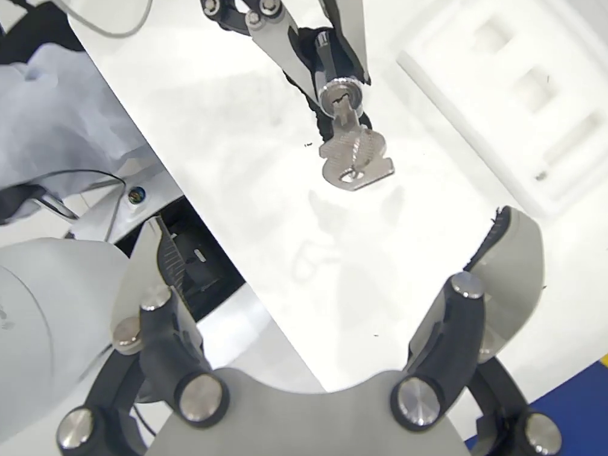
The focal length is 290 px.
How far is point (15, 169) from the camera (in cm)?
49.8
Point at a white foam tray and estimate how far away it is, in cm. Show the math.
Position in the image: (528, 117)
Edges: (467, 140), (592, 30)
Span in the image = √((592 − 467)² + (140 − 30)²) = 167 px
Real span ≈ 21.7 cm
Depth = focal length × real span ÷ span in the image = 290 × 21.7 ÷ 167 = 37.7 cm
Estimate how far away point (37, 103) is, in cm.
45.3
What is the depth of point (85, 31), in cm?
47.3
